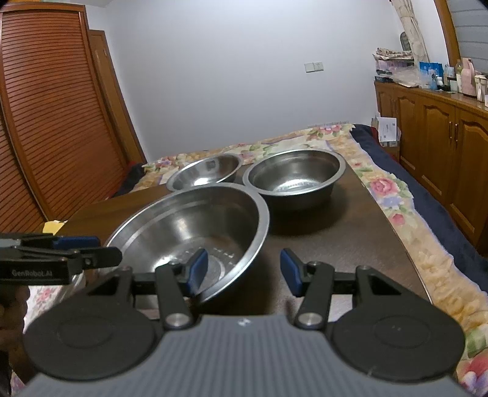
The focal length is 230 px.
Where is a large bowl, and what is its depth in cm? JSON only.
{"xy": [297, 180], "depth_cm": 31.9}
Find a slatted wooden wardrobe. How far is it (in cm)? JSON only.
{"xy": [63, 159], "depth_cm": 84.8}
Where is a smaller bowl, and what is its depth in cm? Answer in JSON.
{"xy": [217, 168], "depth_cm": 39.0}
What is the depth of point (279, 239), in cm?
23.3
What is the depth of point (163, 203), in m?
0.230
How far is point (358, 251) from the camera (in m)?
0.187
